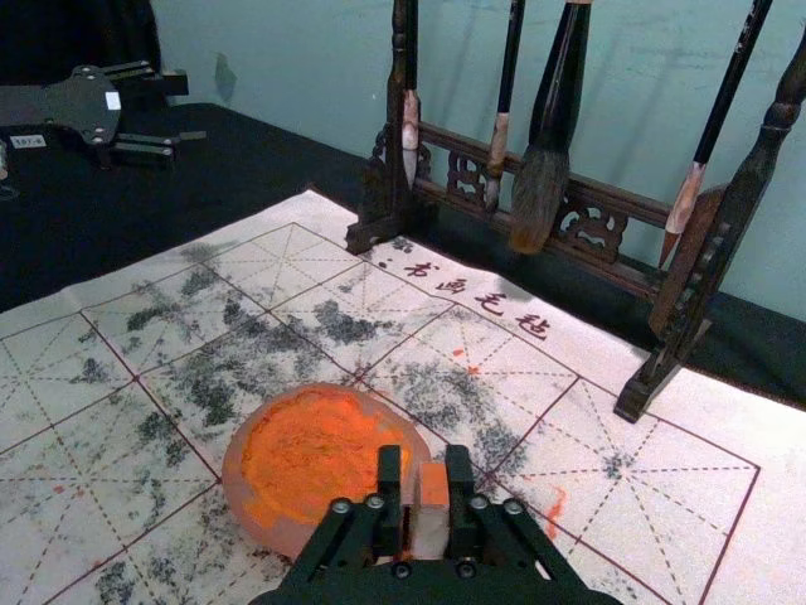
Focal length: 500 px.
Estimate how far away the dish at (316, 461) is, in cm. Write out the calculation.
Physical size ≈ 8.9 cm
Edges: (228, 504), (405, 420)
Size in pixels = sqrt((405 - 228)^2 + (504 - 420)^2) = 196 px
Distance = focal length * physical size / size in pixels = 500 * 8.9 / 196 = 22.7 cm
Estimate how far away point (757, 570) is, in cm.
21.4
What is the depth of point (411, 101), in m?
0.358
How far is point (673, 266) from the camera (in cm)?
27.1
